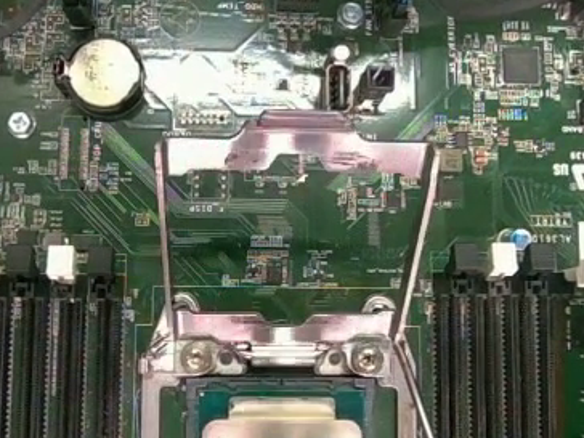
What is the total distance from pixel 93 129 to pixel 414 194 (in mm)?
93

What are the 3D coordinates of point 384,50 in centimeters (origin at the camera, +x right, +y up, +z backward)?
(2.7, 5.0, -19.1)

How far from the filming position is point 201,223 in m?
0.18

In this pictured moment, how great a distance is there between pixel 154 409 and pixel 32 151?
0.08 metres

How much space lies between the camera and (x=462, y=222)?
18.7 centimetres

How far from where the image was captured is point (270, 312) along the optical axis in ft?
0.58

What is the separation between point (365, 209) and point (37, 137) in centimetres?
9.6

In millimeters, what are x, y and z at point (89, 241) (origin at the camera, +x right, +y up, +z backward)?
(-57, -6, -176)

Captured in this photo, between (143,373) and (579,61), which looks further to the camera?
(579,61)

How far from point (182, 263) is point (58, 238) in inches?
1.38

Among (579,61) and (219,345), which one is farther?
(579,61)

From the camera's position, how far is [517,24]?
7.75 inches

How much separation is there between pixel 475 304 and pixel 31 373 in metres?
0.12

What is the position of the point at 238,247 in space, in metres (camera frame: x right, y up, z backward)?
(-0.015, -0.008, -0.180)

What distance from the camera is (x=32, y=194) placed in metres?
0.18

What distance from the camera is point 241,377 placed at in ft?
0.56

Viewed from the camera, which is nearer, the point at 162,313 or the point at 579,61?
the point at 162,313

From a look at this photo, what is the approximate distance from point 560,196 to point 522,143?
0.063 feet

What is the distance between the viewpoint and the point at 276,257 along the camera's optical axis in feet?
0.59

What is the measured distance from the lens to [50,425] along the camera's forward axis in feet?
0.55

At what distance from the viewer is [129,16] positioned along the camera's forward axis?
0.608 feet
